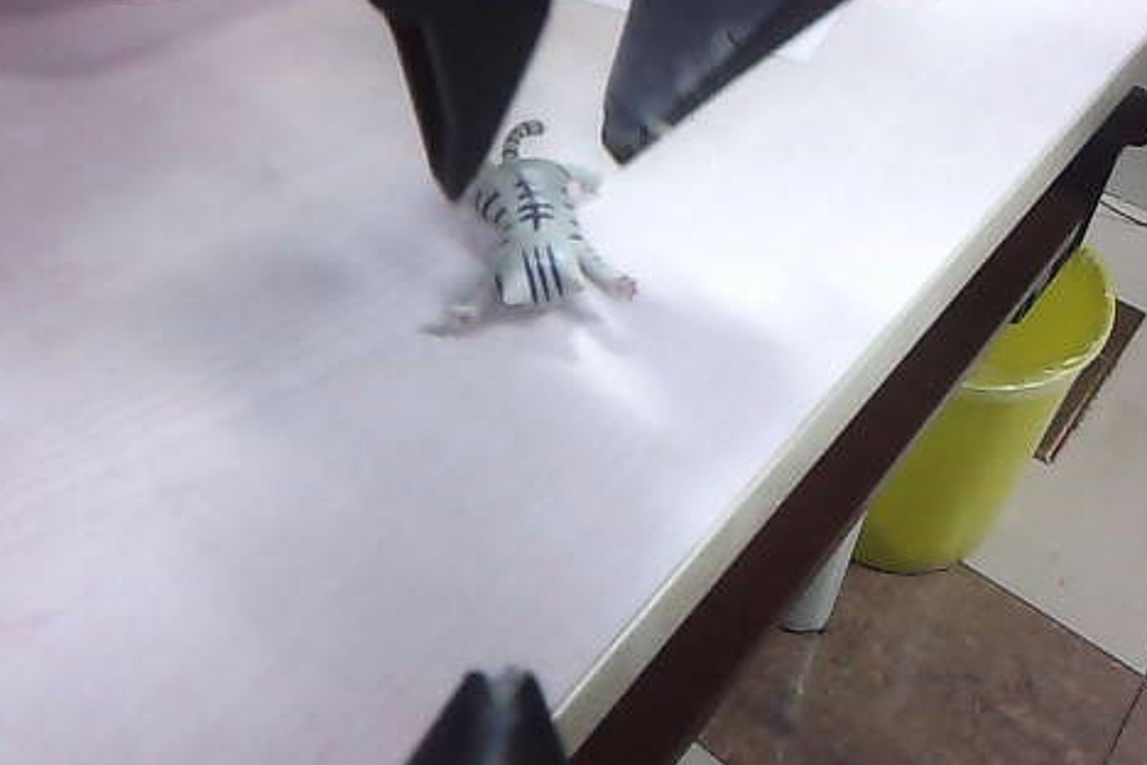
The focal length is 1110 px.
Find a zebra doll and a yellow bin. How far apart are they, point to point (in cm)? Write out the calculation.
Zebra doll: pixel (533, 234), depth ≈ 25.7 cm
Yellow bin: pixel (1010, 413), depth ≈ 85.8 cm
Offset in the image plane ≈ 34.6 cm
Depth offset = 85.8 - 25.7 = 60.1 cm
Straight-line distance = sqrt(offset in the image plane^2 + depth offset^2) = sqrt(34.6^2 + 60.1^2) = 69.3 cm
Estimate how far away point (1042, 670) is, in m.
0.975
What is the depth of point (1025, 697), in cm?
95.6
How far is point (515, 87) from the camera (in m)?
0.210
